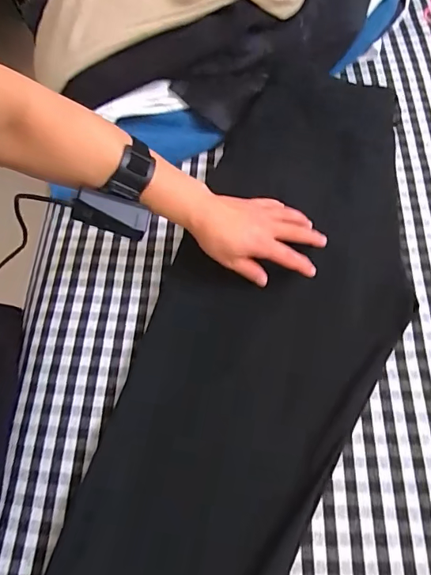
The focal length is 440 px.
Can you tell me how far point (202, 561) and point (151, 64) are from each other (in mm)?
634

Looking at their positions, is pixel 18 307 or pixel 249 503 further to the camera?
pixel 18 307

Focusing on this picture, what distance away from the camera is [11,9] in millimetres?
1332

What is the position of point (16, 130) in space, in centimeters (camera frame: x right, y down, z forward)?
(-16.9, -14.0, 37.5)

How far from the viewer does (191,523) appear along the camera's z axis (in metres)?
0.54

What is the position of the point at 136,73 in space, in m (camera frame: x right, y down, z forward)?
(-0.118, -0.331, 0.631)

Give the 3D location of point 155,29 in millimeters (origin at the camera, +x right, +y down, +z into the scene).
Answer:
(-89, -395, 611)

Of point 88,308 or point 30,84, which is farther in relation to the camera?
point 88,308

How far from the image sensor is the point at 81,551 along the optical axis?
1.738 ft

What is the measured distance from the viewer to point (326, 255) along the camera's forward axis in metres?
0.58

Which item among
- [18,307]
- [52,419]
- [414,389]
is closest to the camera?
[414,389]

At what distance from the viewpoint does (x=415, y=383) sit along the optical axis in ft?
1.68

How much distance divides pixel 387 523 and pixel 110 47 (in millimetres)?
701

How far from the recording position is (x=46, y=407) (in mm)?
569

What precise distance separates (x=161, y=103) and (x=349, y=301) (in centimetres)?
40.0

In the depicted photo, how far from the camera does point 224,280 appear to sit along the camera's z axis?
1.939 ft

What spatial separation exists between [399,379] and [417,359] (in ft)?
0.10

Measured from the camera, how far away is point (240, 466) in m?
0.56

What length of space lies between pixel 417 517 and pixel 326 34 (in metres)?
0.63

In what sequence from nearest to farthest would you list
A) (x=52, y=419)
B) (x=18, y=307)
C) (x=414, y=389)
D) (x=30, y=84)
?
(x=30, y=84)
(x=414, y=389)
(x=52, y=419)
(x=18, y=307)

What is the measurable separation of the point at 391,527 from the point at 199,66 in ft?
2.05

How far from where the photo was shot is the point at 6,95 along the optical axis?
1.150 ft

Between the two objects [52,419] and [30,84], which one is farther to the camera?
[52,419]
